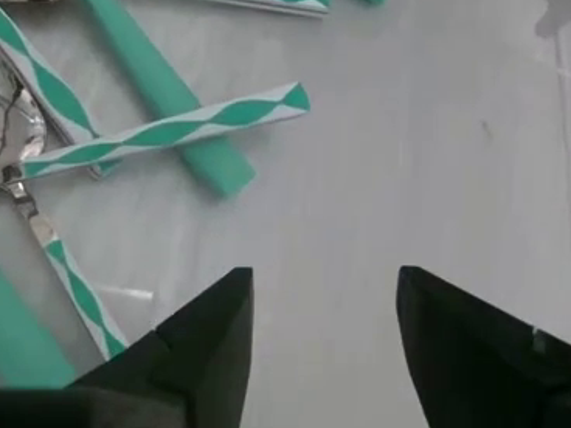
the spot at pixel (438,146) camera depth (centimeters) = 28.1
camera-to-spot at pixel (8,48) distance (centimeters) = 17.7
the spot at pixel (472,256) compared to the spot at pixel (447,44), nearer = spot at pixel (472,256)
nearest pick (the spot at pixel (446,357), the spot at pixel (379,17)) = spot at pixel (446,357)
